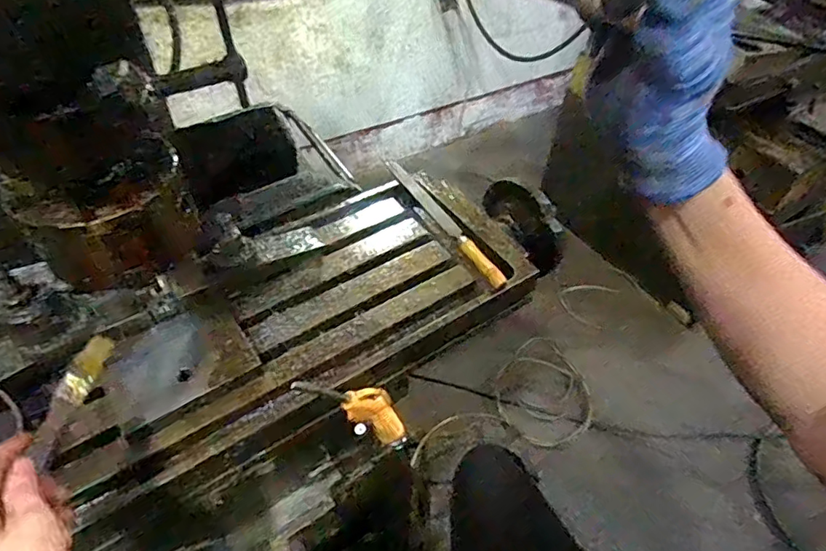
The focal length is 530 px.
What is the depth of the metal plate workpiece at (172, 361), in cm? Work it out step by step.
Edge pixels: (103, 401), (240, 326)
True size ≈ 15.0 cm
Size in the image = sqrt((240 - 103)^2 + (401 - 326)^2) = 156 px
Distance from the camera = focal length * true size / size in the image = 530 * 15.0 / 156 = 51.0 cm
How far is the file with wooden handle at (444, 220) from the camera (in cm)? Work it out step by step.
Edge pixels: (385, 164), (501, 289)
True size ≈ 21.7 cm
Size in the image = sqrt((501 - 385)^2 + (289 - 164)^2) = 171 px
Distance from the camera = focal length * true size / size in the image = 530 * 21.7 / 171 = 67.3 cm
